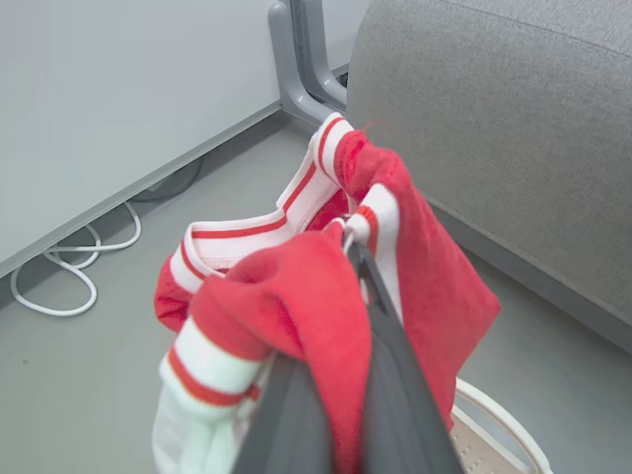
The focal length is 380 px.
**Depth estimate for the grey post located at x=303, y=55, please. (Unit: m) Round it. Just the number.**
0.70

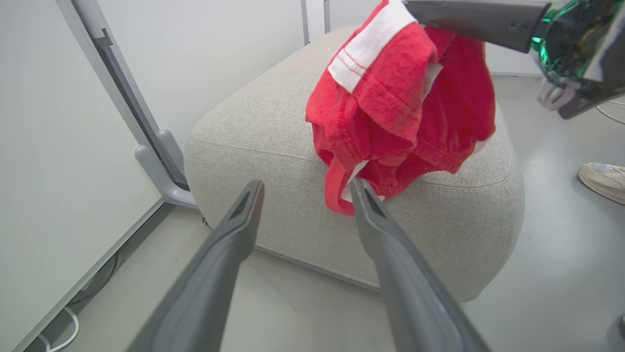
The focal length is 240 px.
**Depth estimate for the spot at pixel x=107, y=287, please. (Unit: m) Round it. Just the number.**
0.56

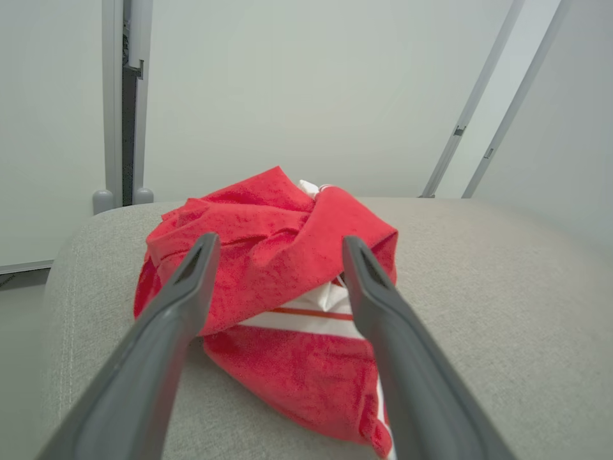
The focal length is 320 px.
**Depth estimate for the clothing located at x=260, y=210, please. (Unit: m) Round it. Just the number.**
0.18

